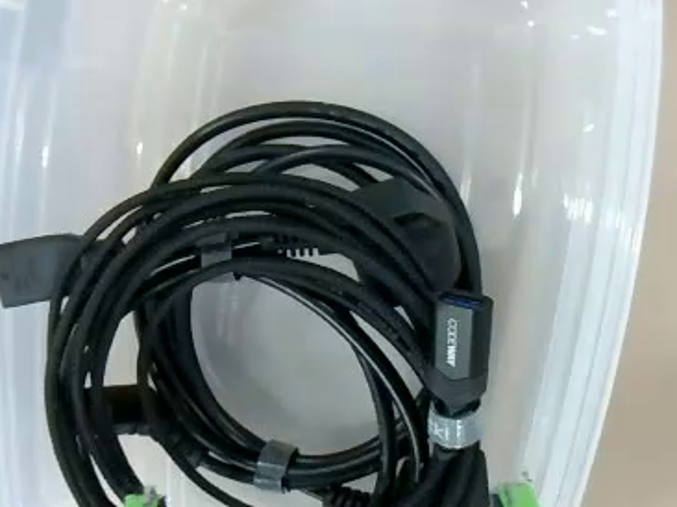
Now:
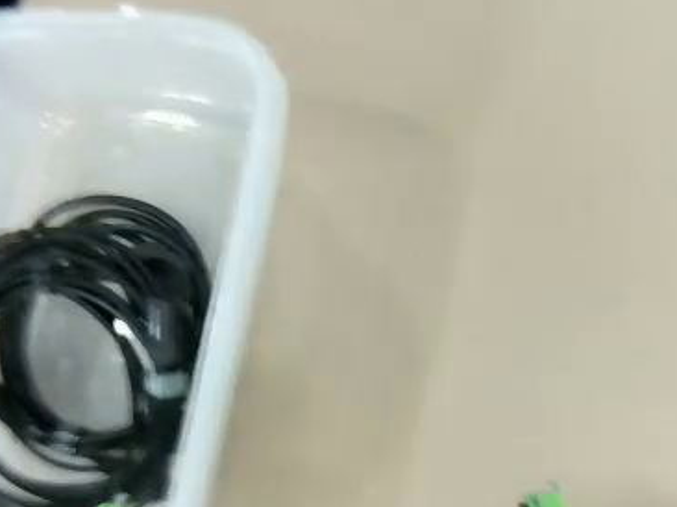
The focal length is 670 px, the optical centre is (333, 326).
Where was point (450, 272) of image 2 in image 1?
out of view
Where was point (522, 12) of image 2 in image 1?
out of view
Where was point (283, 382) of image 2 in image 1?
hidden
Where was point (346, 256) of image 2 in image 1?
[658, 182]
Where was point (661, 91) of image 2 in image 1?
out of view
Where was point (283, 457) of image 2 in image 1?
hidden
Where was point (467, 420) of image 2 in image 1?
out of view
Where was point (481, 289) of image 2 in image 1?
out of view
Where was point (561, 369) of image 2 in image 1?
out of view
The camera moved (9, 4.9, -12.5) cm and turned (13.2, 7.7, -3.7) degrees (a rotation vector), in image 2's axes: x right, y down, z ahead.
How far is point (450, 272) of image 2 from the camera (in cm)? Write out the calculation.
Same point in image 1: out of view, so can't triangulate
Depth ≈ 38.2 cm
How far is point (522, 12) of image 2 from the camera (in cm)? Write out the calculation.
Same point in image 1: out of view, so can't triangulate
Depth ≈ 37.9 cm
